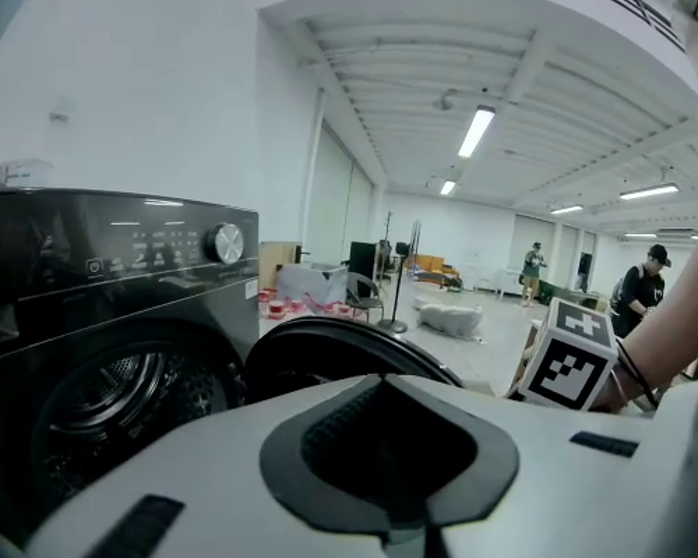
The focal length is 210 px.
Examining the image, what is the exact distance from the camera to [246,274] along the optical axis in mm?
405

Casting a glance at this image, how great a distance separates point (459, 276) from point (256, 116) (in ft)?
18.352

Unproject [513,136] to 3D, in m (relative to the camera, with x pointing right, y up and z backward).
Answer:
(2.252, 2.035, -2.044)

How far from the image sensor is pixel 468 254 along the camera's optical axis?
16.980 ft

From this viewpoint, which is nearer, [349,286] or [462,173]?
[349,286]

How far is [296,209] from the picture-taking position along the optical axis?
2081mm

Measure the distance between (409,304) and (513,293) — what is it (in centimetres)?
361.1

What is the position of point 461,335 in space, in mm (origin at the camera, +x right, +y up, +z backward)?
(1507, -787, -2551)

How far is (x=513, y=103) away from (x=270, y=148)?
2359mm

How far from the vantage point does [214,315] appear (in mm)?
331

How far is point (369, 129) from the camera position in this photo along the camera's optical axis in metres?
2.938

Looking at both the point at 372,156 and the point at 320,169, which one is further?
the point at 372,156

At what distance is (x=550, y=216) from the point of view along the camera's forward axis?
4259mm

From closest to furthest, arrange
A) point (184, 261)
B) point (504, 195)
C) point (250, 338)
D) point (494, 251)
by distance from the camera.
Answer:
point (184, 261), point (250, 338), point (504, 195), point (494, 251)

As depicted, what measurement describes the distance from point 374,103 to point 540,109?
2051 mm

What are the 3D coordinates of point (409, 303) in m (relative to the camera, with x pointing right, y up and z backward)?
(1.132, -0.468, -3.806)

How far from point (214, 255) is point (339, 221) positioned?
3491 millimetres

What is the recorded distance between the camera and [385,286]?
183.84 inches

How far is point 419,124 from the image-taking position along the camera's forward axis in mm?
2521

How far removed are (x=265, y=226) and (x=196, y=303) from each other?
5.121 feet

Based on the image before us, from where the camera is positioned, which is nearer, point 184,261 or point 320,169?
point 184,261

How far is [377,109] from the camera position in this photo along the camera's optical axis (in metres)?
2.364

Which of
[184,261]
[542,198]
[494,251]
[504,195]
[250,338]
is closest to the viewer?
[184,261]
